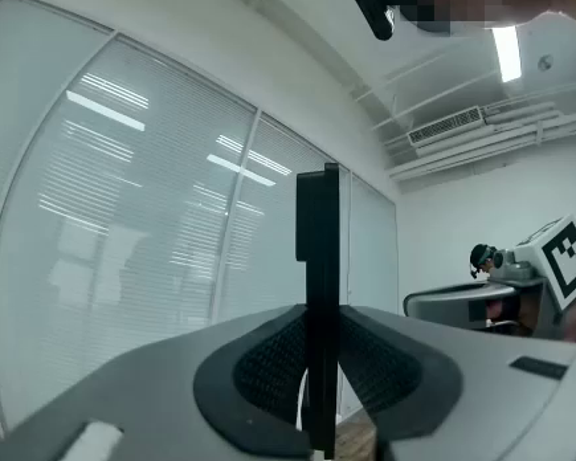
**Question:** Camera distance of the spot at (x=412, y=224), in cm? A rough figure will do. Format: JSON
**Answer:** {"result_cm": 238}

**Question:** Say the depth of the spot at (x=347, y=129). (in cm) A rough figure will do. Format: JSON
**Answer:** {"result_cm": 199}

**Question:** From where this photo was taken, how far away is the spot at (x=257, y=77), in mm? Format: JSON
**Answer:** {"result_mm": 1306}

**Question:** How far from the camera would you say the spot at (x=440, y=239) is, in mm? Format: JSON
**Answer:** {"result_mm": 2066}

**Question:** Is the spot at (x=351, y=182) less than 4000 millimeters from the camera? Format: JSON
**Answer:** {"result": true}

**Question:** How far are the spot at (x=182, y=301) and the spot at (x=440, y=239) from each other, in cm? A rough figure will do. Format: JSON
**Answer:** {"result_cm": 266}

